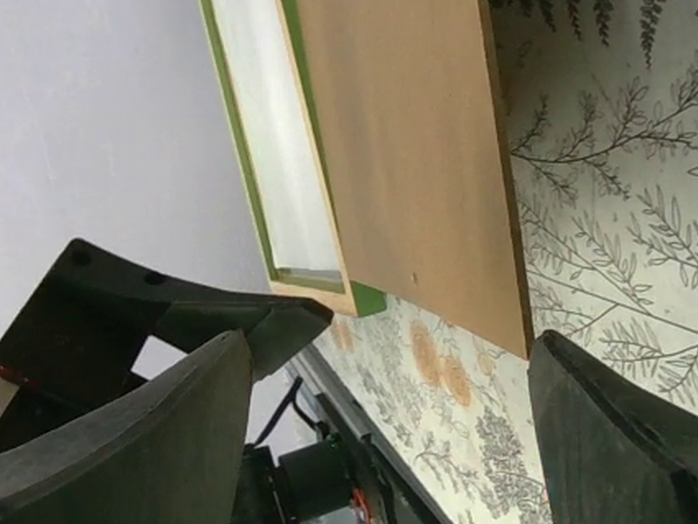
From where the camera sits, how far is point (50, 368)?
0.290 meters

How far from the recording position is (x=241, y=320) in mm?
284

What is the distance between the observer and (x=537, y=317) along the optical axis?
0.887 feet

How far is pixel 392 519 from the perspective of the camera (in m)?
0.568

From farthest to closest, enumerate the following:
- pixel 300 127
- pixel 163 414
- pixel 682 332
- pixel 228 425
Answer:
pixel 300 127 > pixel 682 332 > pixel 228 425 > pixel 163 414

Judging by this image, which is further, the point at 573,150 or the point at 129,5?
the point at 129,5

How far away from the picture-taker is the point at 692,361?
19.3cm

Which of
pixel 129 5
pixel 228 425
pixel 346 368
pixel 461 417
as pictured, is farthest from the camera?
pixel 129 5

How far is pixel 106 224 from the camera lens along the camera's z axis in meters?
0.836

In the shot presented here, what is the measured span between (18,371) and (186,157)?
1.929ft

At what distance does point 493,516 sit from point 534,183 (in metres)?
0.202

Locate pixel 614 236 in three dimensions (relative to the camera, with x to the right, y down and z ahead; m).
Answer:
(0.081, -0.008, 0.213)

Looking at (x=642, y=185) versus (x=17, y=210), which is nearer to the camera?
(x=642, y=185)

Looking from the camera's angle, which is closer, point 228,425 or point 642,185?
point 228,425

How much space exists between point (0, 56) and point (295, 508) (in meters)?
0.550

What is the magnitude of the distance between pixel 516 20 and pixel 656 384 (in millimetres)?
126

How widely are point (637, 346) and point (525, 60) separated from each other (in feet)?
0.329

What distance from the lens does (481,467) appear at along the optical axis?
366mm

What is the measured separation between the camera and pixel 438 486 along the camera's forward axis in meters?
0.443

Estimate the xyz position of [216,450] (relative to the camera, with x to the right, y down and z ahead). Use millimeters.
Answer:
(-22, 31, 119)

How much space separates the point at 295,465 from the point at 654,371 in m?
0.472

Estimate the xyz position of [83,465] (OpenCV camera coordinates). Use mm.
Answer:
(-29, 22, 79)

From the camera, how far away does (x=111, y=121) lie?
0.810 metres
